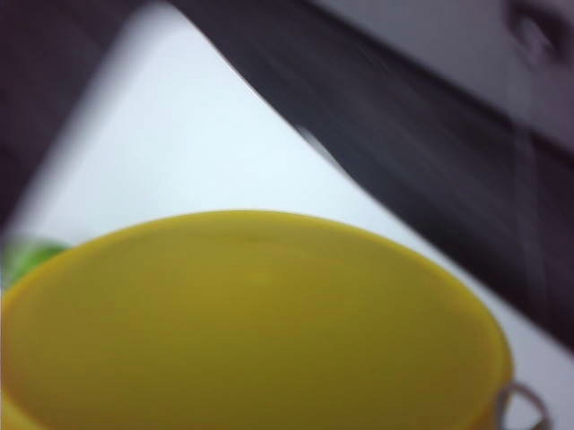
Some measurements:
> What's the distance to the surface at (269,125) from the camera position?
roughly 13 in
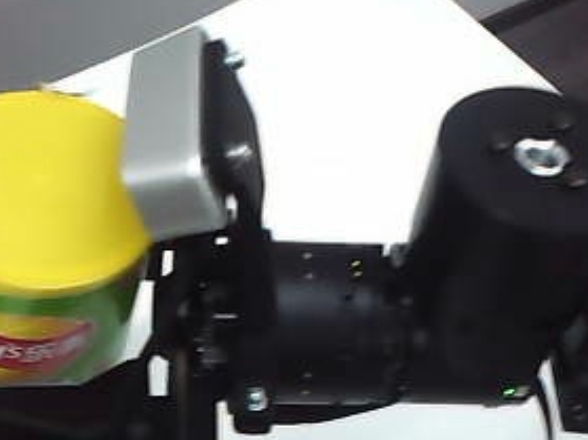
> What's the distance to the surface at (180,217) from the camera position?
roughly 10 in
